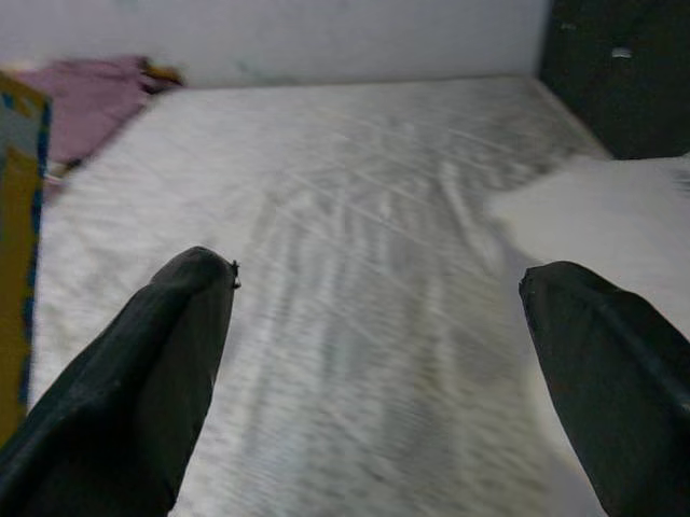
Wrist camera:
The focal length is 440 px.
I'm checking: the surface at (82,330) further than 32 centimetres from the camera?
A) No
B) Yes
B
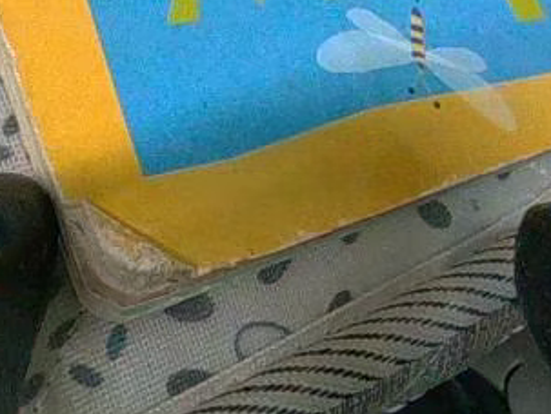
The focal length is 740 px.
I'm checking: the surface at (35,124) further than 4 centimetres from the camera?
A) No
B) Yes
B
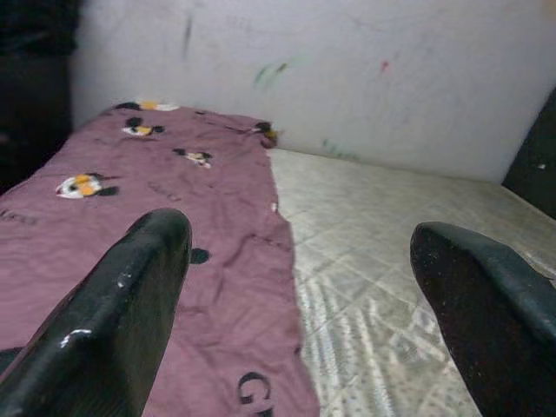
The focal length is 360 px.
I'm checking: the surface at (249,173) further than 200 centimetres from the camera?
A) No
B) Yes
A
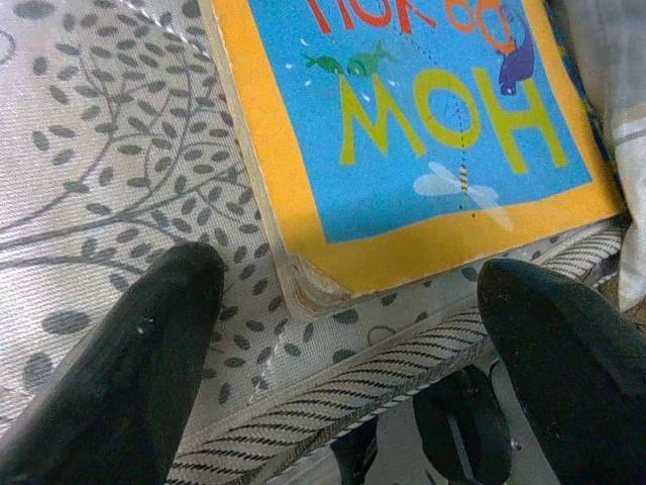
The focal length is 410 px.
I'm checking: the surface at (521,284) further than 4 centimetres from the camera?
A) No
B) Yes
B
